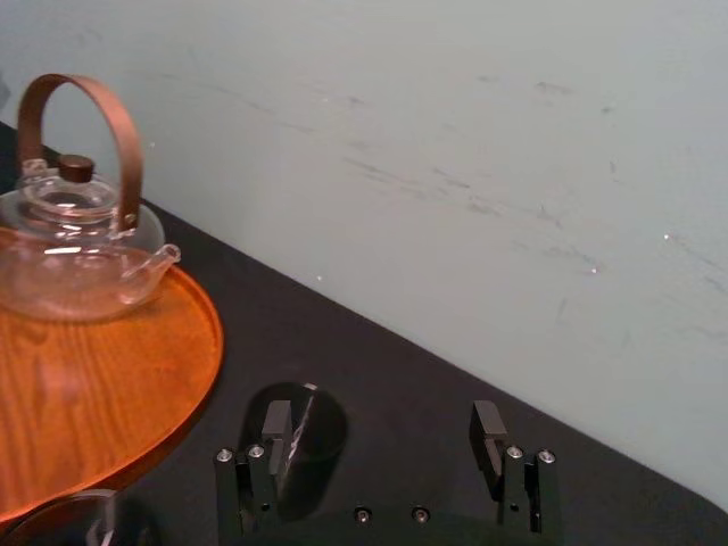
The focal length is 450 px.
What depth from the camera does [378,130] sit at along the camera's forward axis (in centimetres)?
48.1

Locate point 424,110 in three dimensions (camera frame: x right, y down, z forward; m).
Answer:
(0.059, -0.172, 0.455)

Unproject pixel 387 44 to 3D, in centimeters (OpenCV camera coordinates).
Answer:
(2.1, -23.8, 45.2)

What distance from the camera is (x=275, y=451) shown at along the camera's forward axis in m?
0.154

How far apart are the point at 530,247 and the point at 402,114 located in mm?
190

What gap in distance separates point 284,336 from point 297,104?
0.264 metres

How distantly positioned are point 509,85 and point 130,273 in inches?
14.78

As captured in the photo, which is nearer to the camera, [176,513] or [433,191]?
[176,513]

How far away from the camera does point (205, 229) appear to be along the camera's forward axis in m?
0.617

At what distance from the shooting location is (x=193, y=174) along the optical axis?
1.972ft

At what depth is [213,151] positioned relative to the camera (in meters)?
0.578

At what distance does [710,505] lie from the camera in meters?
0.426

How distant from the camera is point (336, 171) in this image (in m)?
0.515

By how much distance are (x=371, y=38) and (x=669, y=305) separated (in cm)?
39.0

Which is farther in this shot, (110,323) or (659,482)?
(659,482)

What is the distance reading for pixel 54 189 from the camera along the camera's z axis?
14.08 inches

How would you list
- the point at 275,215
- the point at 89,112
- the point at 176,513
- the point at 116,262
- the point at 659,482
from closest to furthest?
the point at 176,513 → the point at 116,262 → the point at 659,482 → the point at 275,215 → the point at 89,112
